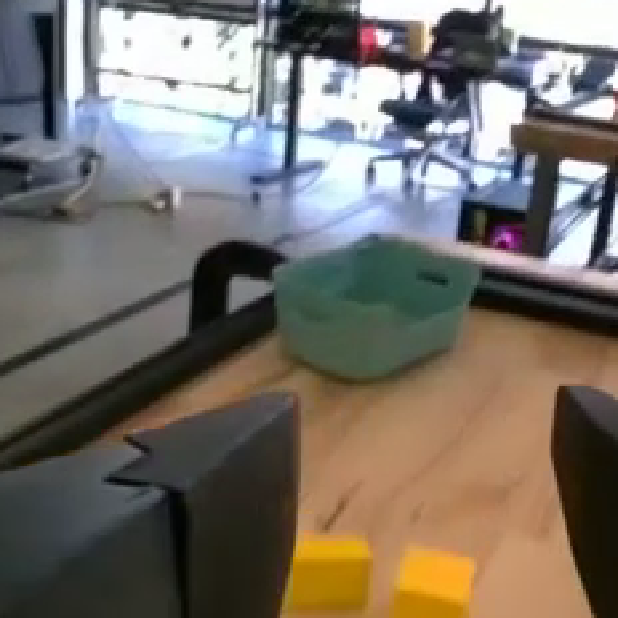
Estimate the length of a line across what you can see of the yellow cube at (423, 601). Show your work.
Actual size: about 2.8 cm
Edges: (395, 596), (466, 610)
Size in the image = sqrt((466 - 395)^2 + (610 - 596)^2) = 72 px
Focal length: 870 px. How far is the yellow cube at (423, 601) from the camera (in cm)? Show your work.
Depth = focal length * actual size / size in the image = 870 * 2.8 / 72 = 33.8 cm
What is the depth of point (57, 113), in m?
4.501
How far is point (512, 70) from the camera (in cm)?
393.5
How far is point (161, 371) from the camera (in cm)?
54.6
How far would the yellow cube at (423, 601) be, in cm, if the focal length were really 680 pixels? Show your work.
Depth = focal length * actual size / size in the image = 680 * 2.8 / 72 = 26.4 cm
